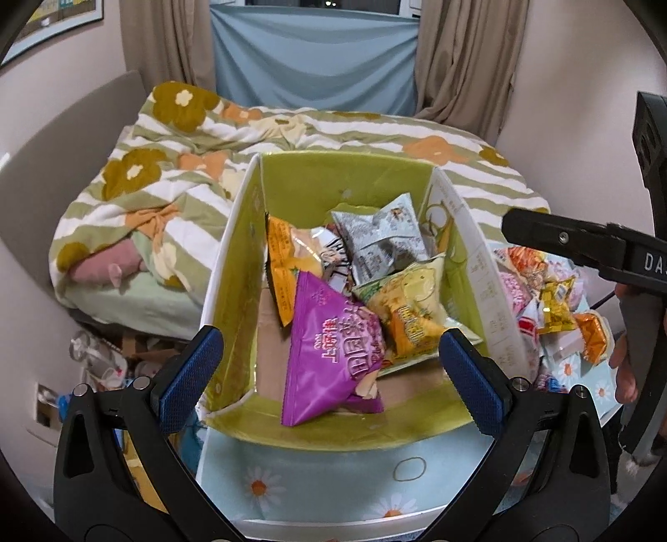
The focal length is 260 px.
Relative to the camera, the point at [423, 381] sits at a depth of 0.255 m.
Ranking the point at [532, 357] and the point at [161, 318] by depth, the farther comes out as the point at [161, 318].
The distance of the point at [161, 318] from the point at [547, 257] is about 0.877 m.
Of the point at [382, 406] and the point at [547, 257], the one nearer the lens is the point at [382, 406].
In this image, the depth of the point at [264, 454] is roughly 0.200 m.
As far as I can tell, the point at [249, 310] is 0.259 m from the camera.
